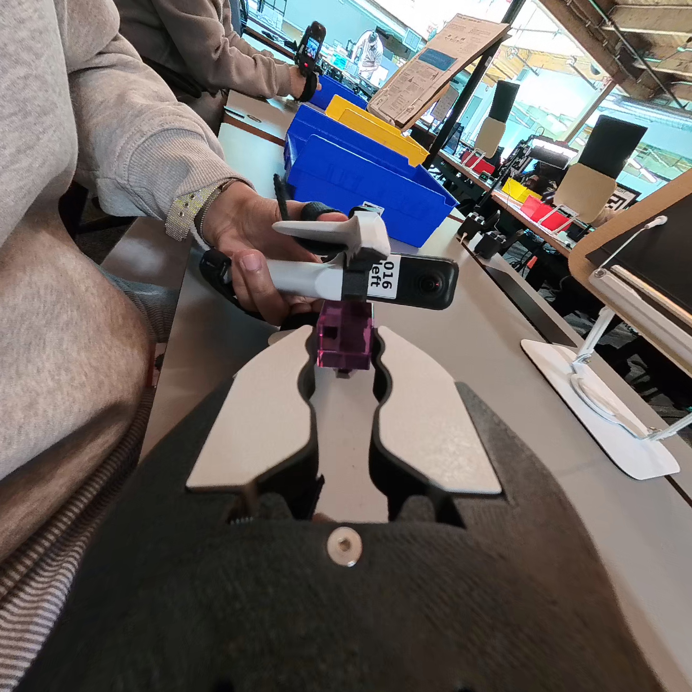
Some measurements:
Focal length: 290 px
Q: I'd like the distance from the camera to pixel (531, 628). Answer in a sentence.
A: Relative to the camera, pixel (531, 628) sits at a depth of 1.7 inches.
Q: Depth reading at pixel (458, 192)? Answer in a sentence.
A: Pixel (458, 192) lies at roughly 113.8 inches from the camera.
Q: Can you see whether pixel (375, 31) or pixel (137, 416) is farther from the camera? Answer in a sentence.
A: In terms of distance to the camera, between pixel (375, 31) and pixel (137, 416) the larger belongs to pixel (375, 31).
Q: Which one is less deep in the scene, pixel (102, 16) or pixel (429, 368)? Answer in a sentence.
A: From the camera's viewpoint, the closer of pixel (102, 16) and pixel (429, 368) is pixel (429, 368).
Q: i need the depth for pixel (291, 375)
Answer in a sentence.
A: In this image, the depth of pixel (291, 375) is roughly 3.8 inches.
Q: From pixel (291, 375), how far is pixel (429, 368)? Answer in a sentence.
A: A straight line from pixel (291, 375) to pixel (429, 368) would be 1.9 inches long.
